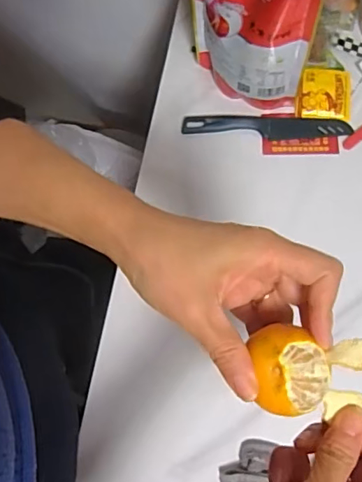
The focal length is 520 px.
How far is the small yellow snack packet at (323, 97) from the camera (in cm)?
61.7
